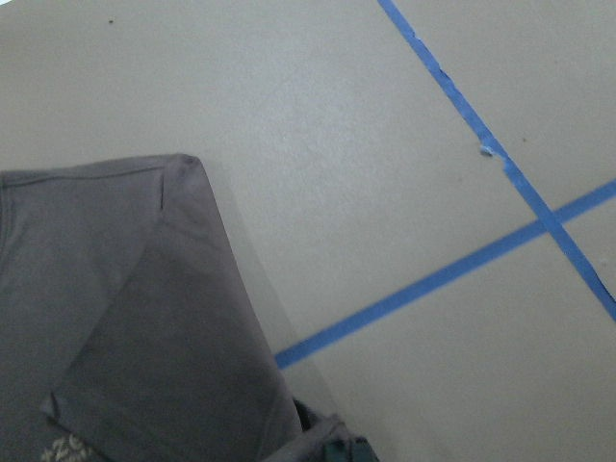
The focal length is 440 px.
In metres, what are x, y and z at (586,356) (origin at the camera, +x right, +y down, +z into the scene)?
(0.161, 0.074, 0.258)

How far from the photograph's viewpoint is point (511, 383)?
25.6 centimetres

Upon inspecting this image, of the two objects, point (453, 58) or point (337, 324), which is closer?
point (337, 324)

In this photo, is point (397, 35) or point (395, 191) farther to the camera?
point (397, 35)

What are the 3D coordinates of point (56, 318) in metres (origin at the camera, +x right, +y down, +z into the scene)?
(-0.167, 0.058, 0.293)

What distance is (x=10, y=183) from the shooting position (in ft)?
1.099

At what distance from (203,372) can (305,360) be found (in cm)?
6.2

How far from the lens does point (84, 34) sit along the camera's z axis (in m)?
0.387

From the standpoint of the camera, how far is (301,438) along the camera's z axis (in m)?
0.196

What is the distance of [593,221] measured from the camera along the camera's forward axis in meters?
0.287

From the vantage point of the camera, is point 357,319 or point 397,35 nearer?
point 357,319

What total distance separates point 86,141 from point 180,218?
0.352 feet

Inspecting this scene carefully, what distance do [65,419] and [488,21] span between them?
1.351 ft

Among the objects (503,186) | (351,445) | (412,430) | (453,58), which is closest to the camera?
(351,445)

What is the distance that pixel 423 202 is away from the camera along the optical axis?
302mm

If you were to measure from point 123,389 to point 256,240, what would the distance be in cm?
12.3

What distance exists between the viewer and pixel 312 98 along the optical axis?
341 millimetres

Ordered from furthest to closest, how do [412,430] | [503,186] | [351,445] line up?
1. [503,186]
2. [412,430]
3. [351,445]

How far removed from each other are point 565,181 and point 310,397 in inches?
8.62

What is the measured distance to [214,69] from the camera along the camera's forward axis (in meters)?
0.360

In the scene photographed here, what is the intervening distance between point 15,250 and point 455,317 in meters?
0.303

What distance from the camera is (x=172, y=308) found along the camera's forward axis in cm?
28.7

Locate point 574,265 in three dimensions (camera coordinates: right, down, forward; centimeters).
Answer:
(16.6, 2.2, 27.8)
